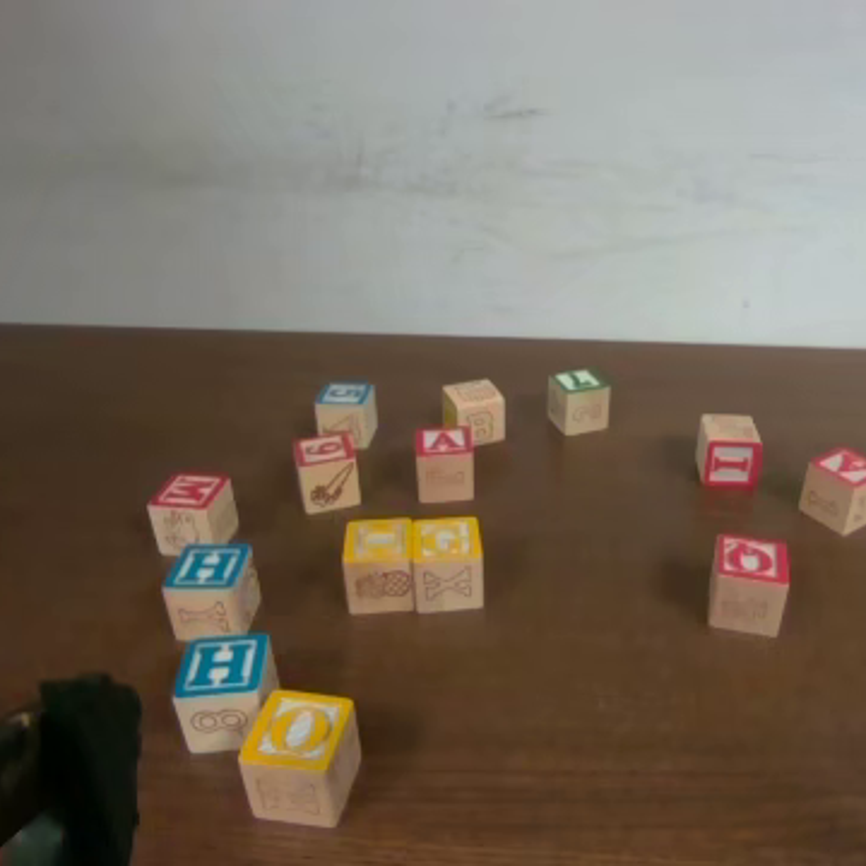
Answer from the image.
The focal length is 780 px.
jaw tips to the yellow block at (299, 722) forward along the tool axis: 0.123 m
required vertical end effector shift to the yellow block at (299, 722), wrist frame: 0.131 m down
